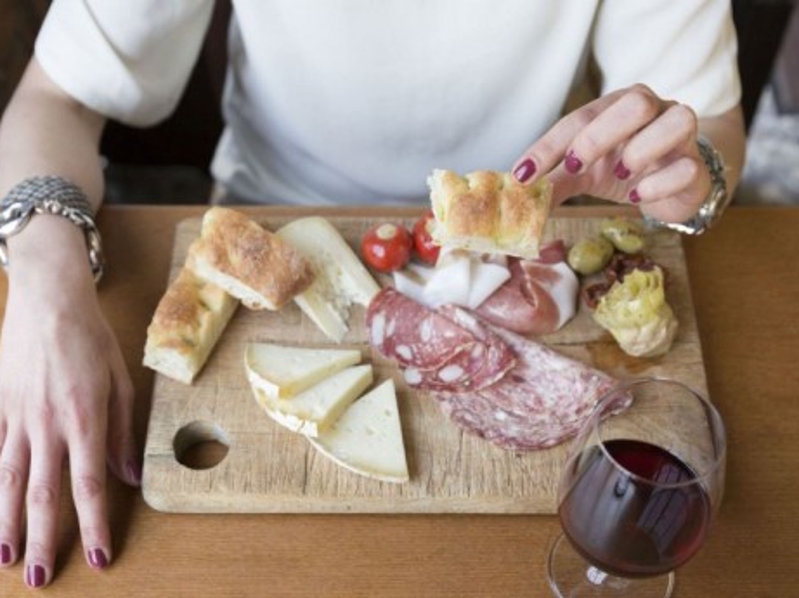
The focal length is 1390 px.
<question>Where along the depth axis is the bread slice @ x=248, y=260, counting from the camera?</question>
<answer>Approximately 87.1 cm.</answer>
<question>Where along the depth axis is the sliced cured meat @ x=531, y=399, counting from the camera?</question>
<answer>Approximately 85.0 cm.</answer>
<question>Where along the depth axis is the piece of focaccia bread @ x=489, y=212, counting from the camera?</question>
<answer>Approximately 81.3 cm.</answer>
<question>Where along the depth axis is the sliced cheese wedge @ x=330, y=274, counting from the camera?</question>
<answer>Approximately 90.7 cm.</answer>
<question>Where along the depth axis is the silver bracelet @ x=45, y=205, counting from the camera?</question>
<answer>Approximately 89.8 cm.</answer>
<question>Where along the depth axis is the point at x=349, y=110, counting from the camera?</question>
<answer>Approximately 101.5 cm.</answer>
